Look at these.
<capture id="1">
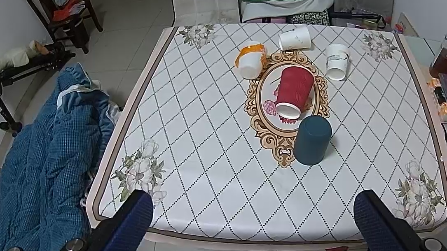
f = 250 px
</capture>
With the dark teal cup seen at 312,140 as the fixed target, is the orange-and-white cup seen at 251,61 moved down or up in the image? down
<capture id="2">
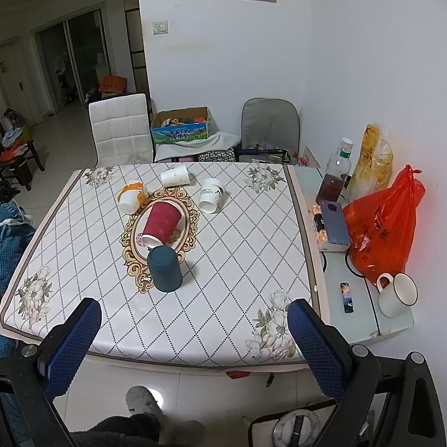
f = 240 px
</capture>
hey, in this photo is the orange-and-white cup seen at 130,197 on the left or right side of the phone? left
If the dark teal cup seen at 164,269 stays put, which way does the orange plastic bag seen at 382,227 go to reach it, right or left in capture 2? left
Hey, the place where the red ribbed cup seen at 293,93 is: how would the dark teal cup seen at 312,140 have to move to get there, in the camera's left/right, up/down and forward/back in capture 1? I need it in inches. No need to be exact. left 1, up 4, forward 4
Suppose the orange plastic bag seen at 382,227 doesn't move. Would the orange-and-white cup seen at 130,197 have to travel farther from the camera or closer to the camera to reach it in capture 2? closer
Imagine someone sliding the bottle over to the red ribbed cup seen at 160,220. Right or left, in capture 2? left
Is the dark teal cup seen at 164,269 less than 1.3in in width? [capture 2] no
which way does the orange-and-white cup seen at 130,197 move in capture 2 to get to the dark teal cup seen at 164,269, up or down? down
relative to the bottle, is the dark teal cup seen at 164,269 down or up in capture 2 down
